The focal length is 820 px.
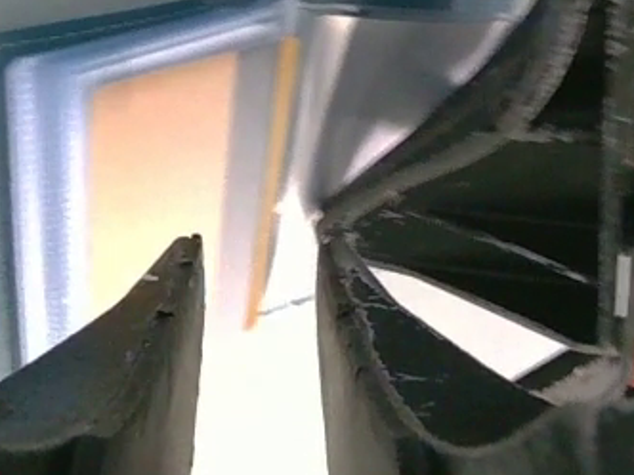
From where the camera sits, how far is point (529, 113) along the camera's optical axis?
0.513 ft

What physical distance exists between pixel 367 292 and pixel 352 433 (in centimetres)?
2.8

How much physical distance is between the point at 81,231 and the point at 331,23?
0.256 feet

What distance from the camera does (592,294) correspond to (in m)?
0.194

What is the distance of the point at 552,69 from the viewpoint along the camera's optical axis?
0.476 feet

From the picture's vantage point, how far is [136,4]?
0.536 ft

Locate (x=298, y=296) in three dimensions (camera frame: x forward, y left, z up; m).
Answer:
(0.256, 0.006, -0.018)

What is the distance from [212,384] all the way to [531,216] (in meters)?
0.114

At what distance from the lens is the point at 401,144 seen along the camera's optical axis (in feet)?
0.682

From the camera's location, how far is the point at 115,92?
0.172 meters

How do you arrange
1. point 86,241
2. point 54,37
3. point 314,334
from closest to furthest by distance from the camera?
point 54,37
point 86,241
point 314,334

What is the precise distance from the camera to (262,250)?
0.763ft

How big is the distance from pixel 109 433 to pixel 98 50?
0.113 metres

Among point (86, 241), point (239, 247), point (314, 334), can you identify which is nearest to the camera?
point (86, 241)

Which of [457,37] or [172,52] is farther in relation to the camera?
[457,37]

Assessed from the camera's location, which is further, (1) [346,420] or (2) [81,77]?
(2) [81,77]

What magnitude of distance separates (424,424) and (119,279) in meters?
0.146

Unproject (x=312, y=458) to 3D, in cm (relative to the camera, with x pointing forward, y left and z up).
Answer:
(32.0, 0.3, -8.3)

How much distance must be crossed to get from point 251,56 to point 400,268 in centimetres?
7.0

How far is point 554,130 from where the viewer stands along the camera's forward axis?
0.160m

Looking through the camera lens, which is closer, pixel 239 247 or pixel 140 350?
pixel 140 350

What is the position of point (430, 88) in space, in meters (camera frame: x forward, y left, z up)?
(0.233, -0.032, 0.042)

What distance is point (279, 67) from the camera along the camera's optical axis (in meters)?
0.196
